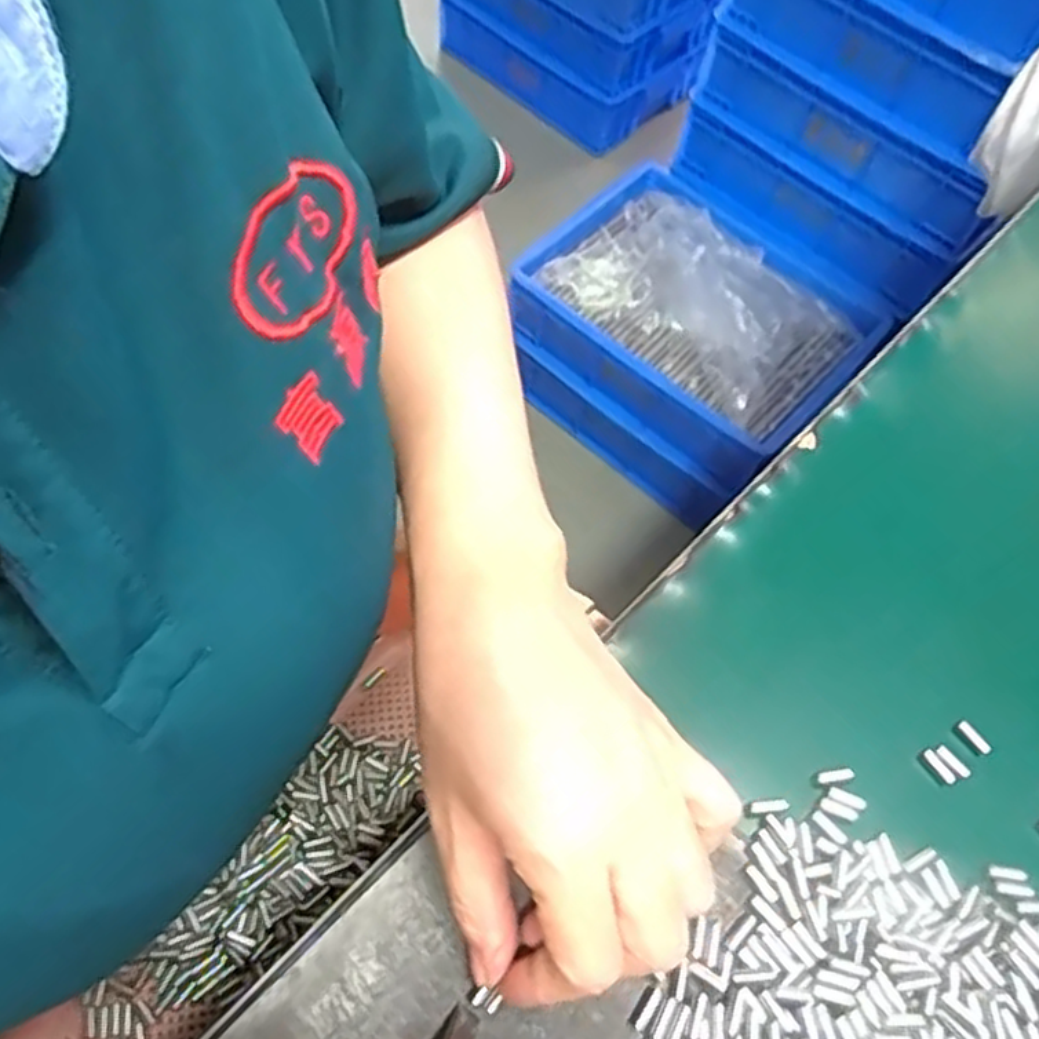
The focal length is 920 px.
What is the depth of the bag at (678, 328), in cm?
114.2
